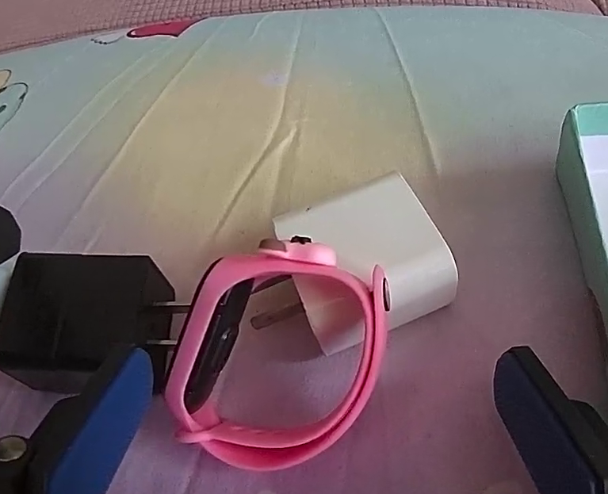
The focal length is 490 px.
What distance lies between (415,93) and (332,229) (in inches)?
3.61

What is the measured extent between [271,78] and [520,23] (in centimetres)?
13.5

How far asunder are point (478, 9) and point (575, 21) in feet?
0.18

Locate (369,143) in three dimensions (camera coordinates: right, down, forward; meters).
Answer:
(0.025, -0.039, 0.182)

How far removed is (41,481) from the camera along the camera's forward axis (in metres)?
0.06

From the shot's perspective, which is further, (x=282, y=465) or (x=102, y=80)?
(x=102, y=80)

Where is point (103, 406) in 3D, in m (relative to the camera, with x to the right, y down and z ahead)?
(-0.039, 0.031, 0.086)

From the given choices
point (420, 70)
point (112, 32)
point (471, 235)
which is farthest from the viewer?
point (112, 32)

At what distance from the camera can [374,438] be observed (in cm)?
12.3

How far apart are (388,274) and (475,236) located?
44 mm

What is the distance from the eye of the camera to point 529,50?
0.20 metres

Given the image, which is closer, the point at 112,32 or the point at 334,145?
the point at 334,145

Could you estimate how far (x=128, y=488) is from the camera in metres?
0.12

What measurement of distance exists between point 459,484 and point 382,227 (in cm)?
7.3

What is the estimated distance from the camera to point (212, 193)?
0.18m

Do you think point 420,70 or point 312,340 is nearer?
point 312,340

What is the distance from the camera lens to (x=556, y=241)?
14.4cm

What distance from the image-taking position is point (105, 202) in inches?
7.46

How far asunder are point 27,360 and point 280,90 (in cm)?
15.1

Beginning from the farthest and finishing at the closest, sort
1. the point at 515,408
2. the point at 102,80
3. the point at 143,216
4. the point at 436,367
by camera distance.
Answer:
the point at 102,80 > the point at 143,216 > the point at 436,367 > the point at 515,408

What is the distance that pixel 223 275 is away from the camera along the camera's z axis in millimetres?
117

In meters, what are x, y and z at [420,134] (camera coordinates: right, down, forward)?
(0.045, -0.043, 0.181)

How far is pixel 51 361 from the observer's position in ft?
0.41
